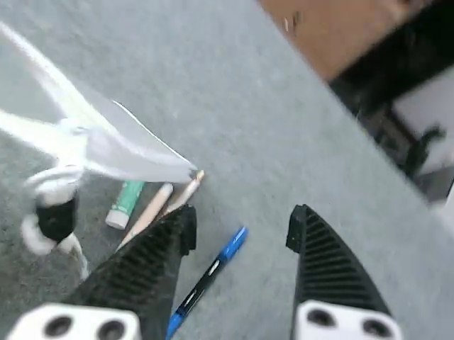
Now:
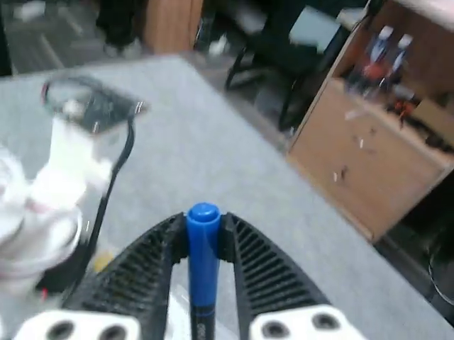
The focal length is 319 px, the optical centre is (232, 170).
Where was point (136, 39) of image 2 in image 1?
out of view
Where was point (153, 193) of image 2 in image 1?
[69, 11]
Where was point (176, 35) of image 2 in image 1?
out of view
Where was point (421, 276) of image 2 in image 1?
hidden
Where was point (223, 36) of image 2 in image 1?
out of view
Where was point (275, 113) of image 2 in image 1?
out of view
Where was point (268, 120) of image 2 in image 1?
out of view
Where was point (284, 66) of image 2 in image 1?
out of view
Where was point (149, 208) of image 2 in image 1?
[66, 30]
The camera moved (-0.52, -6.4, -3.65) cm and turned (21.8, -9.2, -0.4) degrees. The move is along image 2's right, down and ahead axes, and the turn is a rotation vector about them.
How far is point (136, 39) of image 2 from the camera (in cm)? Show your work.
Match in image 1: out of view, so can't triangulate
Estimated depth ≈ 223.1 cm
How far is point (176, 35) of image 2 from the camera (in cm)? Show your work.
Match in image 1: out of view, so can't triangulate
Estimated depth ≈ 217.3 cm
